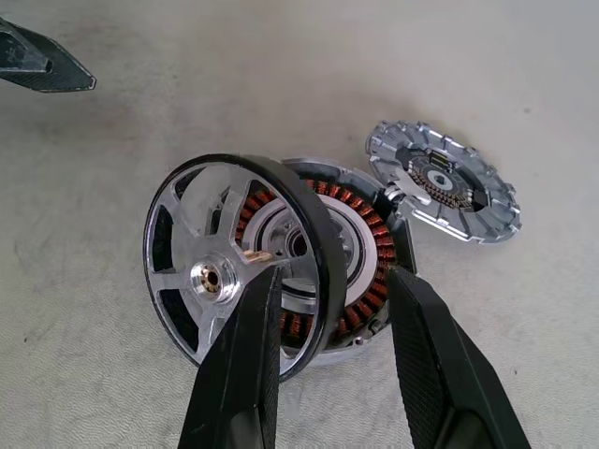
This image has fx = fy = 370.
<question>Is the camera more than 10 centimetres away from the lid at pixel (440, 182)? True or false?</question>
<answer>true</answer>
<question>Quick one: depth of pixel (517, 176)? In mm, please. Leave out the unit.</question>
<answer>233</answer>
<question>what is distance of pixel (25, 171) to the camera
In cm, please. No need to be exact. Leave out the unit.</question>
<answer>19</answer>
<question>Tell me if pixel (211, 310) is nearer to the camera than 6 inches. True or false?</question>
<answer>true</answer>
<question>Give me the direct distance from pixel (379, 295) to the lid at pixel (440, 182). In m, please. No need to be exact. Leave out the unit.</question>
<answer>0.08</answer>
